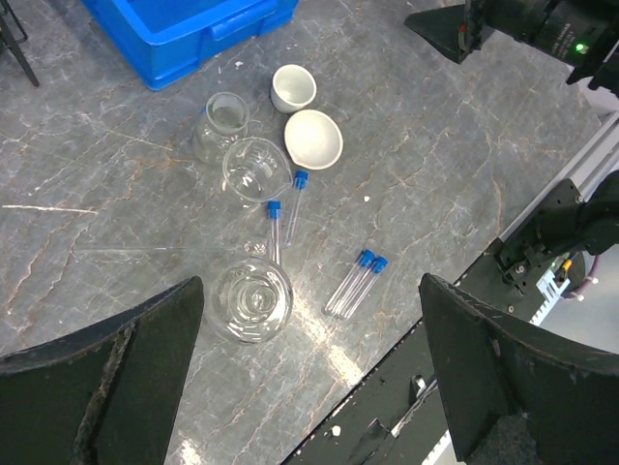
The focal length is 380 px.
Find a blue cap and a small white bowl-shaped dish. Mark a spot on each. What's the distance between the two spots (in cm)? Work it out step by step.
Blue cap: pixel (302, 174), depth ≈ 40.6 cm
Small white bowl-shaped dish: pixel (312, 136), depth ≈ 40.8 cm
Difference in the image plane ≈ 4.4 cm
Depth difference = 40.8 - 40.6 = 0.2 cm
Total distance = sqrt(difference in the image plane^2 + depth difference^2) = sqrt(4.4^2 + 0.2^2) = 4.4 cm
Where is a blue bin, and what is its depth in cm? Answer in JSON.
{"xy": [166, 38], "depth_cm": 29.4}
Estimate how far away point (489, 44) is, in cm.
55.7
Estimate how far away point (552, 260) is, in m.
0.530
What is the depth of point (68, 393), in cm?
6.8
